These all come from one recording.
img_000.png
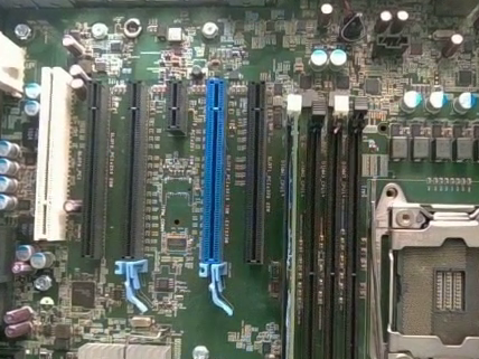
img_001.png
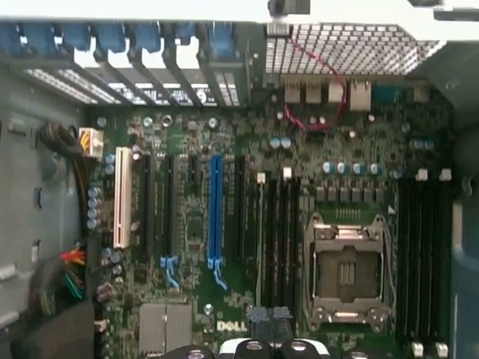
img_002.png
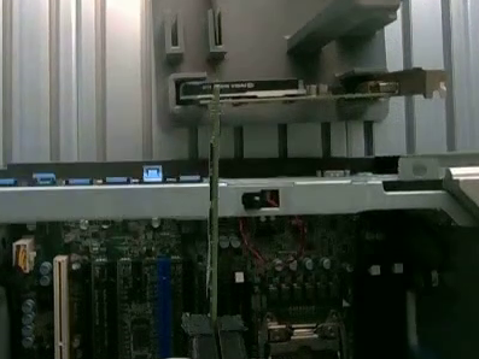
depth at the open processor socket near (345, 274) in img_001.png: 30.2 centimeters.
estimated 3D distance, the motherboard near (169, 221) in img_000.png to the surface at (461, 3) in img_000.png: 17.9 centimeters.
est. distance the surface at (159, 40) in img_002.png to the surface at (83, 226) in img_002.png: 17.0 centimeters.
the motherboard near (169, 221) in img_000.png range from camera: 22.7 centimeters.
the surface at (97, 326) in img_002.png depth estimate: 38.1 centimeters.
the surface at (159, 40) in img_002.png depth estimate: 40.0 centimeters.
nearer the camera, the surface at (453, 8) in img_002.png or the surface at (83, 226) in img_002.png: The surface at (83, 226) in img_002.png.
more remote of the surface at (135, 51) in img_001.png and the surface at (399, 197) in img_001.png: The surface at (399, 197) in img_001.png.
